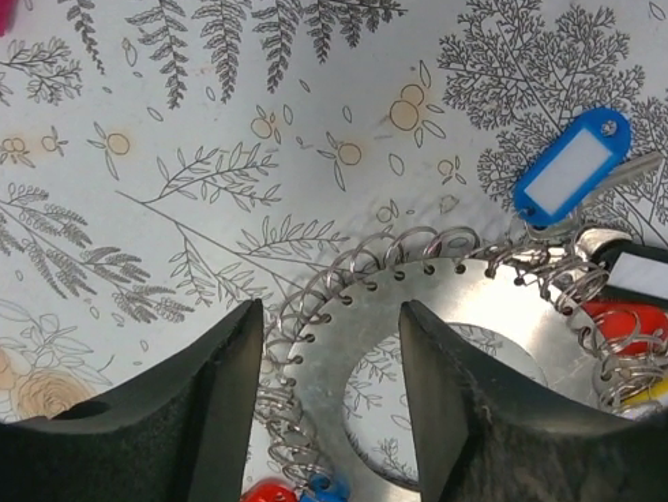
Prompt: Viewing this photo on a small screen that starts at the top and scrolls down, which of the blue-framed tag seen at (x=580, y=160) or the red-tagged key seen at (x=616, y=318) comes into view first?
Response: the blue-framed tag

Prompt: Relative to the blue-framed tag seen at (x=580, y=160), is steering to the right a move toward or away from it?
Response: toward

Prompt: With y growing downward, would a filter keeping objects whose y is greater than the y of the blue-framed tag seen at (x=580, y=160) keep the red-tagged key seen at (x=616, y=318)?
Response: yes

